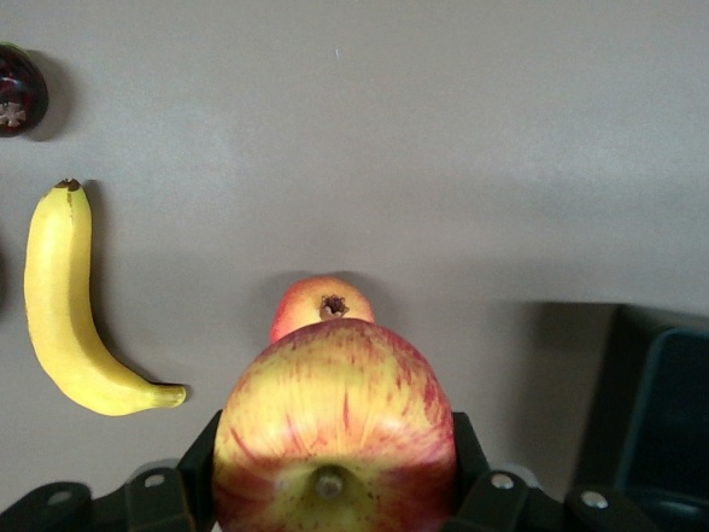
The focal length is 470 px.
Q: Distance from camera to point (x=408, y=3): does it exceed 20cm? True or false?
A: True
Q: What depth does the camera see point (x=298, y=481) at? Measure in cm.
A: About 11.6cm.
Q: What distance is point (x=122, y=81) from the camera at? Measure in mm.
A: 351mm from the camera.
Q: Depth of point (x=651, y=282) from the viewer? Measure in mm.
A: Approximately 377mm.
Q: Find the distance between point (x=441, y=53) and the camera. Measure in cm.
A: That's 34.5cm.
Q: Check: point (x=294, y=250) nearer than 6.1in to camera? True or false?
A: False
